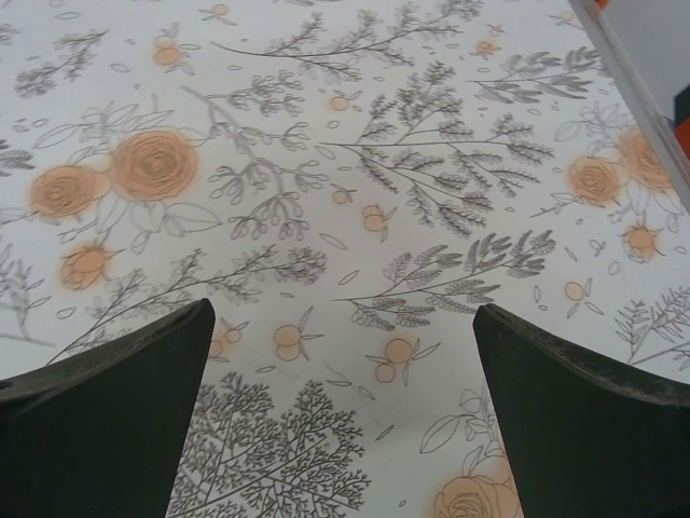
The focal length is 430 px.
Estimate the real-world distance between the point at [479, 296] and the point at [260, 482]. (Unit: inches) Roughly is fine. -> 5 inches
The point at [196, 317] and the point at [577, 395]: distance? (Unit: inches) Roughly is fine. -> 4 inches
How far does the point at [525, 132] lie from the point of view of this shot? (Unit: inches) Roughly is fine. -> 9 inches
Along the optical axis, what's the offset from the point at [577, 395] to the point at [510, 64]? (Unit: inches) Roughly is fine. -> 6 inches
Please report the distance between the lens and the point at [317, 335]. (Unit: inches) Roughly is fine. -> 7 inches
